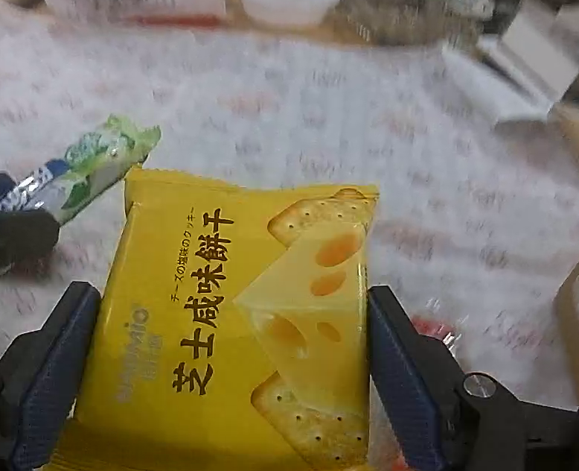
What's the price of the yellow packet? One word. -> Unknown
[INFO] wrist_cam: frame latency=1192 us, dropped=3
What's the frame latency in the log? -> 1192 us
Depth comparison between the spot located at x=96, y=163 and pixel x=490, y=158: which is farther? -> pixel x=490, y=158
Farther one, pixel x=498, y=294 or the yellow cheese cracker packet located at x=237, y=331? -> pixel x=498, y=294
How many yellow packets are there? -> Just one
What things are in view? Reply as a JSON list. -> ["yellow cheese cracker packet", "green wrapper", "black gripper fingers", "patterned cloth"]
